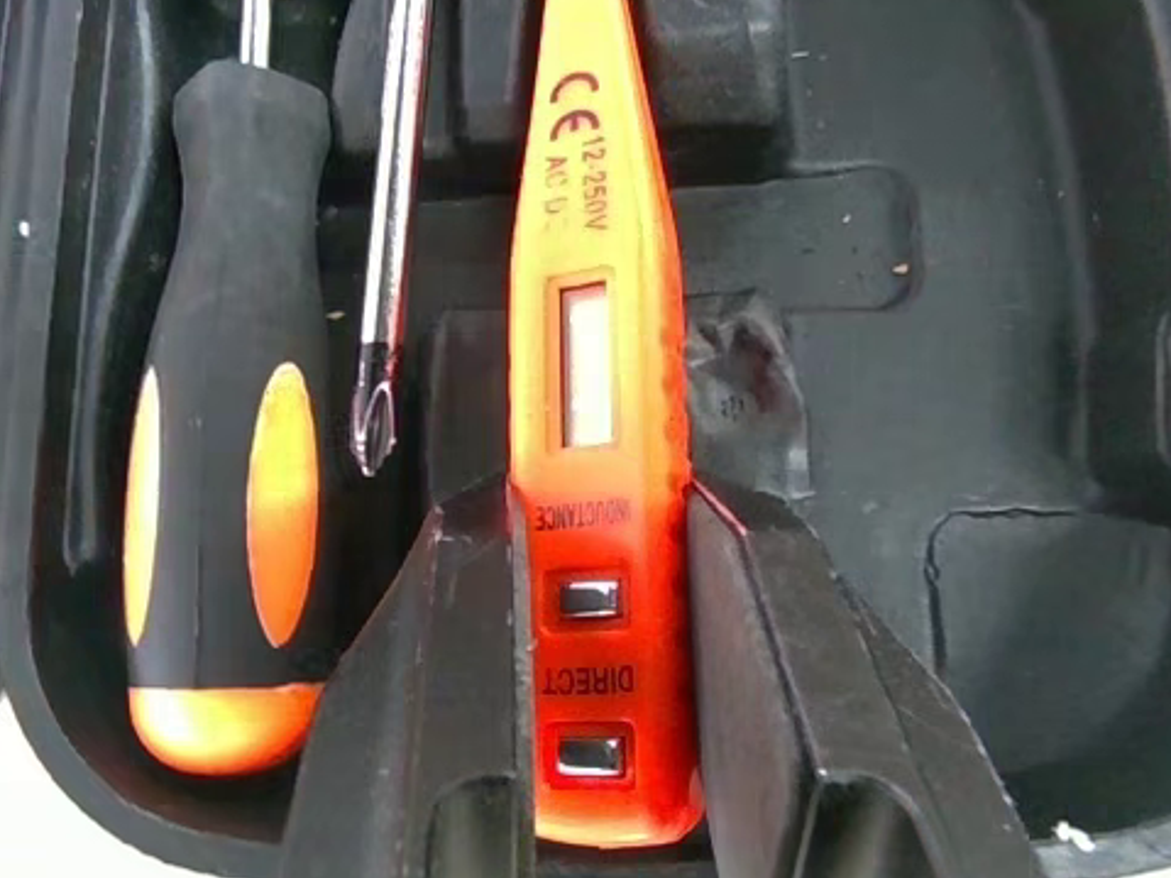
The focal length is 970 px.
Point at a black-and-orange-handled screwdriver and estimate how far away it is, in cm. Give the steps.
Pixel: (226, 502)
Edges: (155, 320), (323, 320)
Span in the image = 323 - 155 = 168 px
Actual span: about 1.9 cm
Distance = focal length * actual span / span in the image = 970 * 1.9 / 168 = 11.0 cm
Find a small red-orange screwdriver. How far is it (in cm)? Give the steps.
Pixel: (595, 392)
Edges: (510, 358), (681, 353)
Span in the image = sqrt((681 - 510)^2 + (358 - 353)^2) = 171 px
Actual span: about 1.7 cm
Distance = focal length * actual span / span in the image = 970 * 1.7 / 171 = 9.6 cm
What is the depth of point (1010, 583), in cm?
11.0
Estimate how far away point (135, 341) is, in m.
0.115
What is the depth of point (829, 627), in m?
0.070
